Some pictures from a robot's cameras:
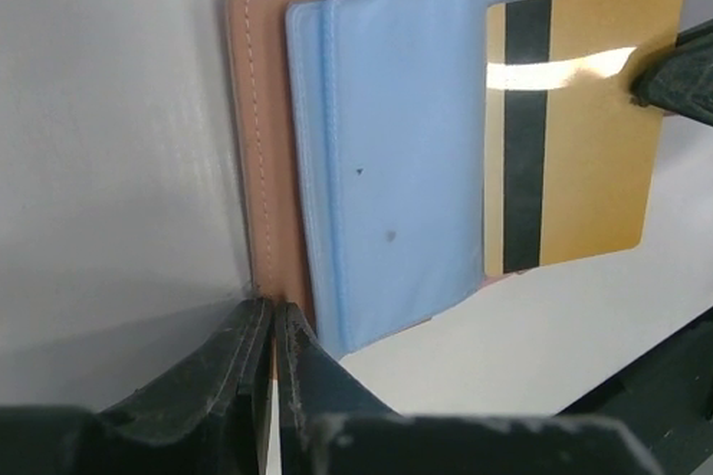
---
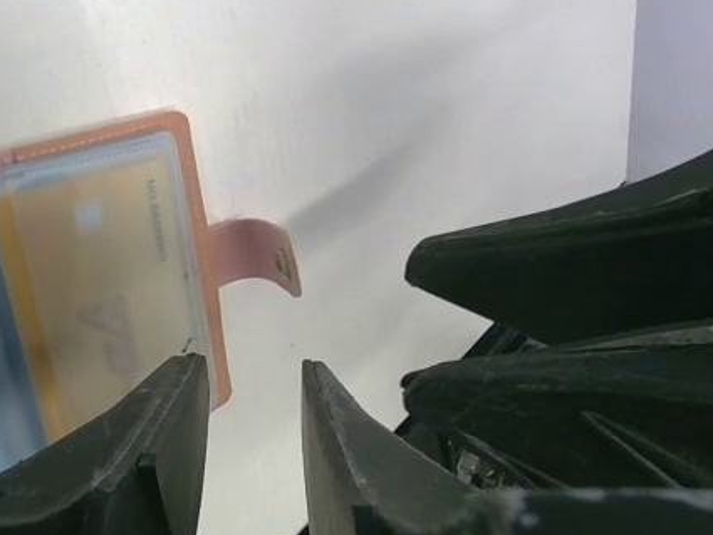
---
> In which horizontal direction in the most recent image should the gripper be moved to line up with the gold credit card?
Left.
